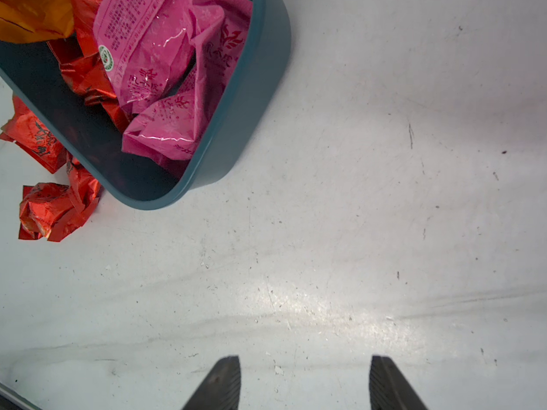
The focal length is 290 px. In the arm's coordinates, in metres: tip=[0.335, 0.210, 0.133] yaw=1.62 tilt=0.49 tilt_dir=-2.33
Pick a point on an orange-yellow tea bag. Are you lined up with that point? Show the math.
Orange-yellow tea bag: pixel (17, 2)
Going straight down, the gripper lands at: (368, 266)
Error right in the image ≈ -0.210 m
Error up in the image ≈ 0.160 m
Image right, in the arm's axes = (cos(yaw), sin(yaw)) = (cos(1.62), sin(1.62)) = (-0.049, 0.999)
Image up, in the arm's axes = (-sin(yaw), cos(yaw)) = (-0.999, -0.049)
Move = error right × image right + error up × image up = -0.210 × (-0.049, 0.999) + 0.160 × (-0.999, -0.049) = (-0.150, -0.218) m
New position = tip + move = (0.335, 0.210) + (-0.150, -0.218) = (0.185, -0.008) m
Distance to move = √((-0.150)² + (-0.218)²) = 0.265 m
Lined up (within 0.02 m)? 0.265 ≥ 0.02, so no
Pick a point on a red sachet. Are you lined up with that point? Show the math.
Red sachet: pixel (23, 131)
Going straight down, the gripper lands at: (368, 266)
Error right in the image ≈ -0.295 m
Error up in the image ≈ 0.093 m
Image right, in the arm's axes = (cos(yaw), sin(yaw)) = (cos(1.62), sin(1.62)) = (-0.049, 0.999)
Image up, in the arm's axes = (-sin(yaw), cos(yaw)) = (-0.999, -0.049)
Move = error right × image right + error up × image up = -0.295 × (-0.049, 0.999) + 0.093 × (-0.999, -0.049) = (-0.078, -0.299) m
New position = tip + move = (0.335, 0.210) + (-0.078, -0.299) = (0.257, -0.089) m
Distance to move = √((-0.078)² + (-0.299)²) = 0.309 m
Lined up (within 0.02 m)? 0.309 ≥ 0.02, so no
